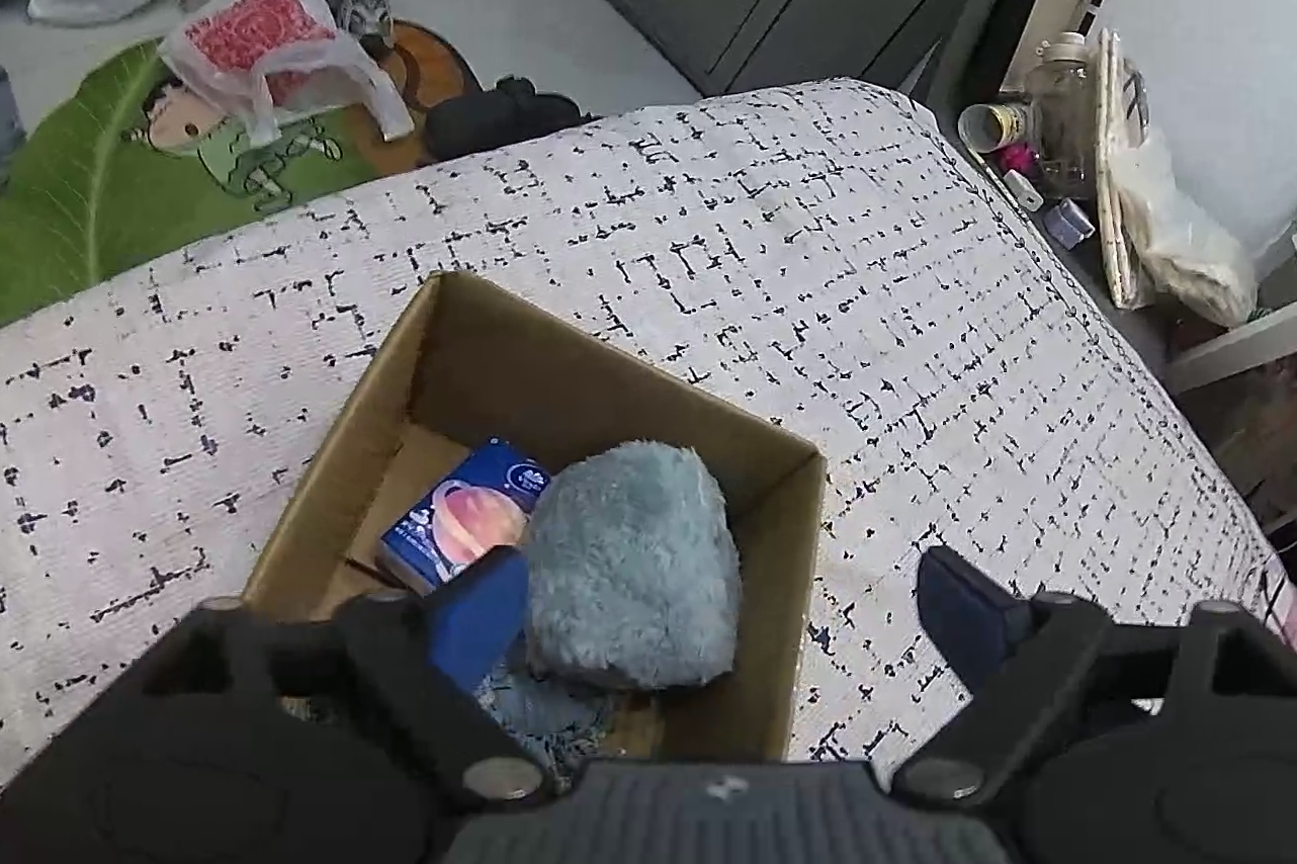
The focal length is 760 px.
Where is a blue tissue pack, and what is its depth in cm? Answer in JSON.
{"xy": [481, 505], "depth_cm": 26.8}
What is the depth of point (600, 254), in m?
0.410
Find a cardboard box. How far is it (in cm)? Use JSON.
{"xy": [469, 363], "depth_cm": 27.1}
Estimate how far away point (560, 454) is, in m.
0.297
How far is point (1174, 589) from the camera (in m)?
0.501
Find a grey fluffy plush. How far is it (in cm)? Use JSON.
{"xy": [627, 541], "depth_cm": 22.4}
